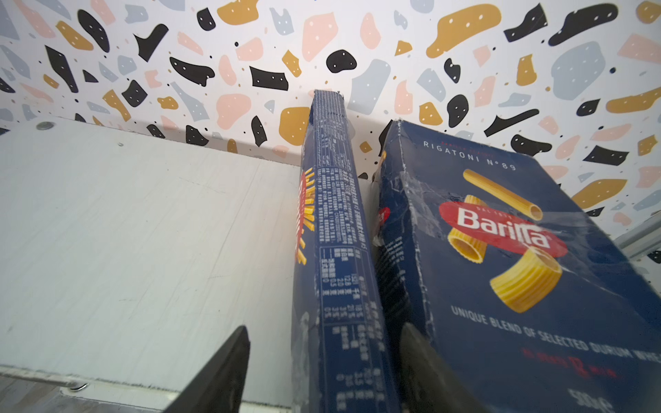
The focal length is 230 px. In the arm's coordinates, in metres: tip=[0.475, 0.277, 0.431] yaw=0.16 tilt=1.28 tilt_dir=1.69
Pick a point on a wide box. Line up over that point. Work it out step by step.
Wide box: at (531, 304)
Where the gripper would land: (322, 336)
Error right in the picture ≈ 0.102 m
Error up in the picture ≈ 0.015 m
Picture right, in the arm's axes = (cos(yaw), sin(yaw)) = (cos(0.16), sin(0.16)) = (0.987, 0.159)
Picture up, in the arm's axes = (-sin(yaw), cos(yaw)) = (-0.159, 0.987)
Move = error right * picture right + error up * picture up = 0.102 * (0.987, 0.159) + 0.015 * (-0.159, 0.987) = (0.098, 0.031) m
Goal = tip + move = (0.475, 0.277) + (0.098, 0.031) = (0.573, 0.308) m
Distance to move = sqrt(0.098^2 + 0.031^2) = 0.103 m
Already lined up (within 0.02 m)? 0.103 >= 0.02, so no
